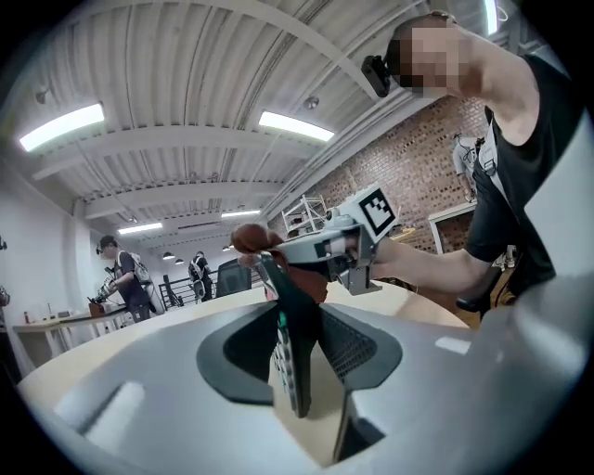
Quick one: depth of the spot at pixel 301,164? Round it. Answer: 3.5 m, roughly.
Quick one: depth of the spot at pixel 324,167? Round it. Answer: 3.1 m, roughly.
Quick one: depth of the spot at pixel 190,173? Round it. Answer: 2.4 m, roughly.
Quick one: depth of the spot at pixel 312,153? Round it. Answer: 2.9 m, roughly.
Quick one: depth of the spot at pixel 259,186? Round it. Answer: 3.7 m, roughly.
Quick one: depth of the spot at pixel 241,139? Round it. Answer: 2.0 m, roughly.
